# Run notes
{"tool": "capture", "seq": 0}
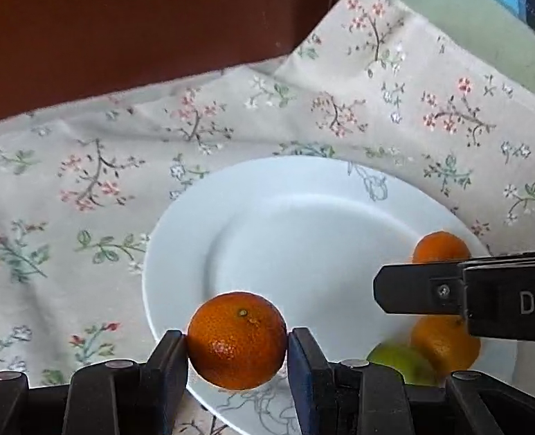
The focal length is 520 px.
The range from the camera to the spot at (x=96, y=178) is 30.6 centimeters.
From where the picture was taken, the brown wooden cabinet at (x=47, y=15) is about 28.5 centimeters away.
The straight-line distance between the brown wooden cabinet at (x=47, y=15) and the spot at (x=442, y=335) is 29.0 centimeters.
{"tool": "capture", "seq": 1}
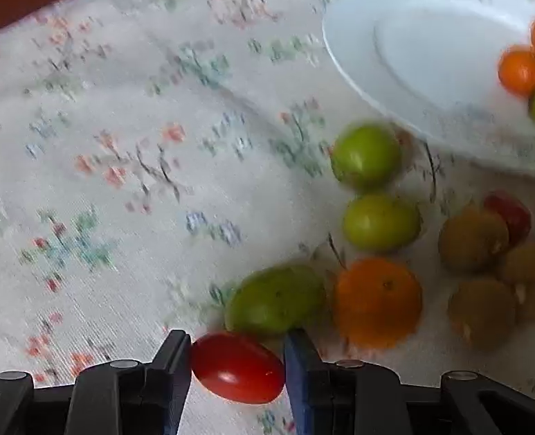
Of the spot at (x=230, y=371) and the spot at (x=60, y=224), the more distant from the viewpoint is the spot at (x=60, y=224).
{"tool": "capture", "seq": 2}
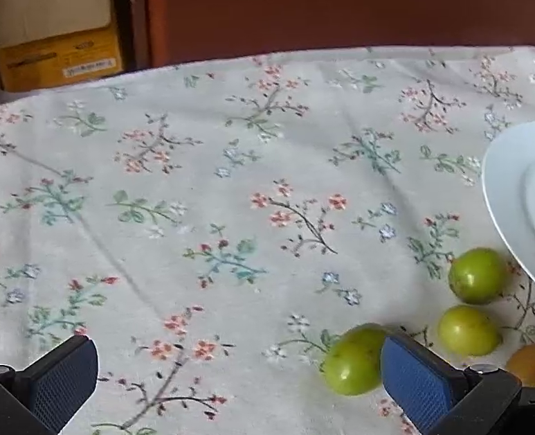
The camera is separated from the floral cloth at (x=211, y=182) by 31.0 centimeters.
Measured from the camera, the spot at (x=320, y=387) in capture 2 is 22.5 centimeters away.
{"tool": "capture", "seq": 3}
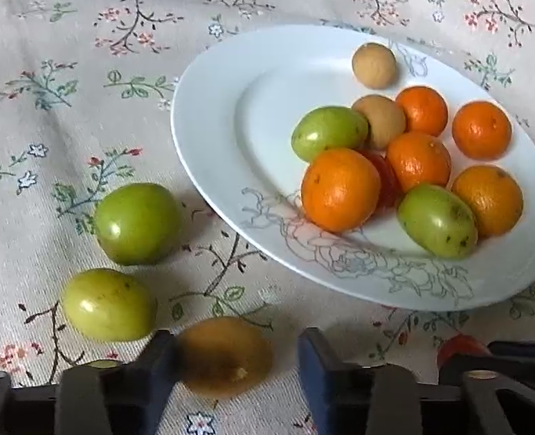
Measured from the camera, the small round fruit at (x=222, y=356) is 14.9 centimeters away.
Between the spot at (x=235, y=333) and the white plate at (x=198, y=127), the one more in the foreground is the spot at (x=235, y=333).
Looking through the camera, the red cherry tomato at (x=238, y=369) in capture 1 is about 14.3 centimeters away.
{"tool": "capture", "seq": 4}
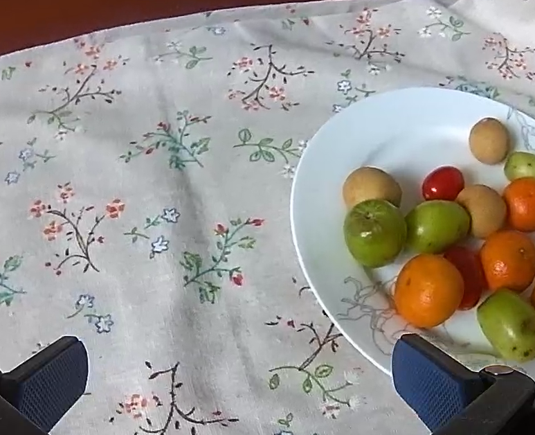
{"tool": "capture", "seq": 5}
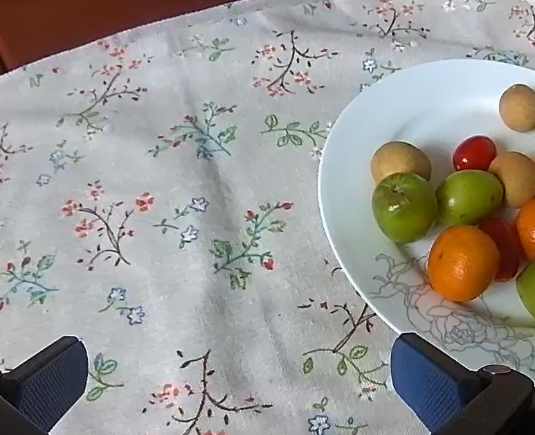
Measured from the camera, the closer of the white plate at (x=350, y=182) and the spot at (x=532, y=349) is the spot at (x=532, y=349).
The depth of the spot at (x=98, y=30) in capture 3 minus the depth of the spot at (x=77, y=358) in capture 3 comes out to 12.5 centimeters.
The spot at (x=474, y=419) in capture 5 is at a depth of 7.8 centimeters.
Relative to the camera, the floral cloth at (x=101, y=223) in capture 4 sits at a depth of 26.0 centimeters.
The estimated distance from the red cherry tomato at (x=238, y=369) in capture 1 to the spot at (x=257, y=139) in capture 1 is 13.0 centimeters.
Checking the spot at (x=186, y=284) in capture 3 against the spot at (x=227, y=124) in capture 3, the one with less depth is the spot at (x=186, y=284) in capture 3.
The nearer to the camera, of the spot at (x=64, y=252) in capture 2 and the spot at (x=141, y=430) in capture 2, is the spot at (x=141, y=430) in capture 2.
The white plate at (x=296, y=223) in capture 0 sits 30.8 centimeters from the camera.
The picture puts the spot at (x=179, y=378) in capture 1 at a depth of 12.2 centimeters.
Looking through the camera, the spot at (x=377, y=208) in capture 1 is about 20.0 centimeters away.
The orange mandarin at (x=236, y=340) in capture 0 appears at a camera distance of 14.5 centimeters.
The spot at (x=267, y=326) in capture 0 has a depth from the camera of 15.0 centimeters.
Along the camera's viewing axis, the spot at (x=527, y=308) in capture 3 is 21.2 centimeters out.
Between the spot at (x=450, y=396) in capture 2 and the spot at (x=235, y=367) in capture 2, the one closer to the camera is the spot at (x=450, y=396) in capture 2.
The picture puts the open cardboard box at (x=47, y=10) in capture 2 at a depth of 42.1 centimeters.
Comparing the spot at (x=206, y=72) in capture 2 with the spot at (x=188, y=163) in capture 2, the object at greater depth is the spot at (x=206, y=72) in capture 2.
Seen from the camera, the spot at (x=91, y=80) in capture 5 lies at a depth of 33.3 centimeters.
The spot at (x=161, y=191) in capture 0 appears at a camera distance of 31.3 centimeters.
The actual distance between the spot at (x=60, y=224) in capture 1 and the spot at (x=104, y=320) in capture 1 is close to 5.3 centimeters.
